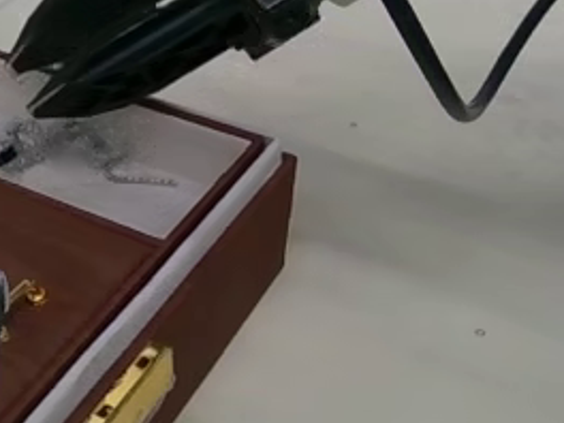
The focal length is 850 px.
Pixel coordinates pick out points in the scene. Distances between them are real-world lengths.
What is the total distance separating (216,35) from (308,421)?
0.124 metres

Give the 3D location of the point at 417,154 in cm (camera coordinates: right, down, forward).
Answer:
(5.9, -2.5, 37.6)

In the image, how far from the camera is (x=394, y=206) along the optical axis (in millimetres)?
346

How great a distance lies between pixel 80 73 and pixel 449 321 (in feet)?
0.498

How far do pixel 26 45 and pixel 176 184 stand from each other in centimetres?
7.2

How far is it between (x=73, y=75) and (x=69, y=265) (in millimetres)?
82

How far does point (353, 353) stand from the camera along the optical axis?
11.16 inches

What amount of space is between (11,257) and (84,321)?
0.033m

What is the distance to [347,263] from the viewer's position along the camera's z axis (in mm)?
317

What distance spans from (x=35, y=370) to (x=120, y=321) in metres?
0.024

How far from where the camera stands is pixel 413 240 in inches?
12.99

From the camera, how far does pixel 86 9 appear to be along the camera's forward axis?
0.282m

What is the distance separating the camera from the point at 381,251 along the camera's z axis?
324 mm

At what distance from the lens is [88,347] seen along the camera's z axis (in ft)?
0.654

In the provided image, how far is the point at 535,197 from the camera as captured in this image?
358 millimetres

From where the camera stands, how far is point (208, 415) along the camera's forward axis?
0.850 ft

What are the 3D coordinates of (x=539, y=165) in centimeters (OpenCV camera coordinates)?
(11.2, -2.0, 37.6)

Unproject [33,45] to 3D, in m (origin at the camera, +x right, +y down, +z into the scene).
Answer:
(-0.087, -0.058, 0.291)
